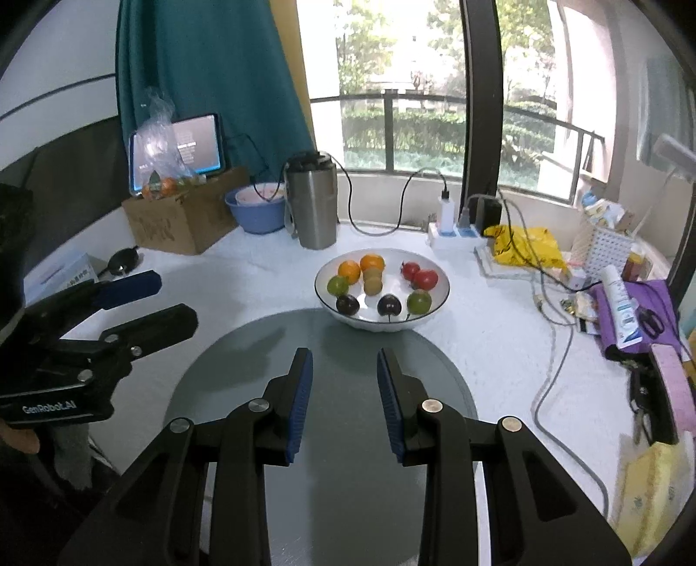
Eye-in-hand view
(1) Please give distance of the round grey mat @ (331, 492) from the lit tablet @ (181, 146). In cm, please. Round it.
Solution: Roughly 71 cm
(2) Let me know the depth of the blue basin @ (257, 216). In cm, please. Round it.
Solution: Roughly 51 cm
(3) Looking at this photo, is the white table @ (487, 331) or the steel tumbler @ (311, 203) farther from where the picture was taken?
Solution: The steel tumbler
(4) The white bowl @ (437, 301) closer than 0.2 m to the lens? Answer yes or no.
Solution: No
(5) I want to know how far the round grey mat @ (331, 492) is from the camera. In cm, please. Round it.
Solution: Roughly 17 cm
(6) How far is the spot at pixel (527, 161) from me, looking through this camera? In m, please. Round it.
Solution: Roughly 1.53 m
